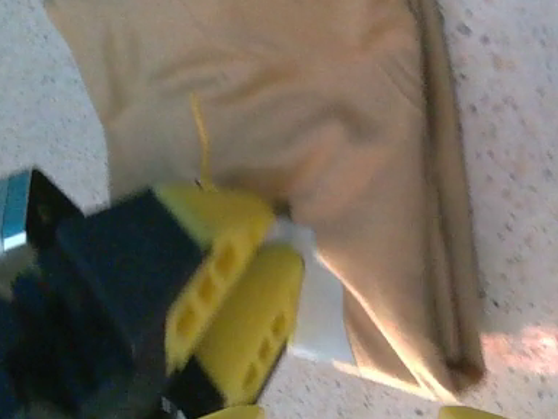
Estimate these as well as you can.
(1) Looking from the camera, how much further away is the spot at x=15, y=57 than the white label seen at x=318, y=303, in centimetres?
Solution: Approx. 17.1 cm.
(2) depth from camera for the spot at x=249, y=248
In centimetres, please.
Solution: Approx. 19.5 cm.
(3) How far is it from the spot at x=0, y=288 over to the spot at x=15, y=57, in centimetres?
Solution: Approx. 23.2 cm.
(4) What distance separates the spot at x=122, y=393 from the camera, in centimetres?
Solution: Approx. 16.2 cm.
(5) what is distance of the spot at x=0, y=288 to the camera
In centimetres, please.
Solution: Approx. 22.7 cm.
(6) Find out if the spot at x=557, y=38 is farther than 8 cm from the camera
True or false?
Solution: True.
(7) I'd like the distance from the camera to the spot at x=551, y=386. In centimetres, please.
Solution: Approx. 19.3 cm.
